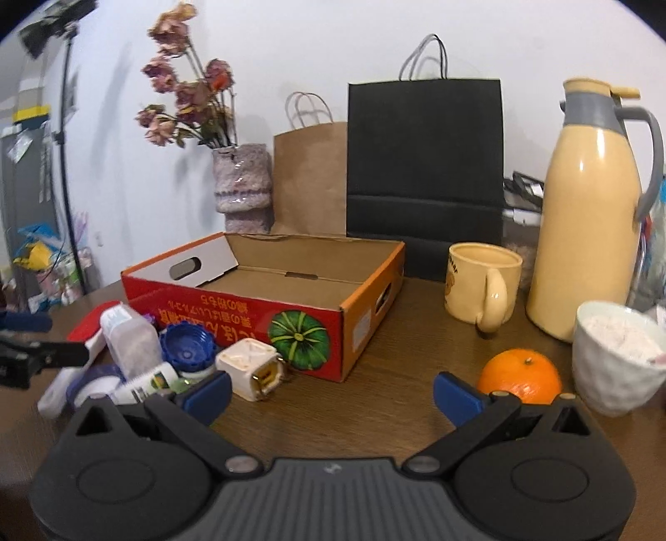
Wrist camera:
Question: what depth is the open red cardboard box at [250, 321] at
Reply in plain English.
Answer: From the viewpoint of this photo, the open red cardboard box at [250, 321] is 269 millimeters away.

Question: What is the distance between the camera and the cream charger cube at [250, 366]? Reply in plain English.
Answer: The cream charger cube at [250, 366] lies at roughly 230 millimeters from the camera.

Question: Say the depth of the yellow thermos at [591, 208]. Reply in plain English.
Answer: The yellow thermos at [591, 208] has a depth from the camera of 225 millimeters.

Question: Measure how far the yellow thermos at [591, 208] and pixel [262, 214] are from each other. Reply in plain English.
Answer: Taking depth into account, the yellow thermos at [591, 208] and pixel [262, 214] are 613 millimeters apart.

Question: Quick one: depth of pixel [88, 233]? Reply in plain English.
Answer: The camera is separated from pixel [88, 233] by 1419 millimeters.

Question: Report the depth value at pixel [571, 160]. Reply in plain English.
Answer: From the lens, pixel [571, 160] is about 235 millimeters away.

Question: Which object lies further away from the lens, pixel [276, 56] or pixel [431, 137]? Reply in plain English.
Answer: Ranking pixel [276, 56] and pixel [431, 137] by depth, the farther comes out as pixel [276, 56].

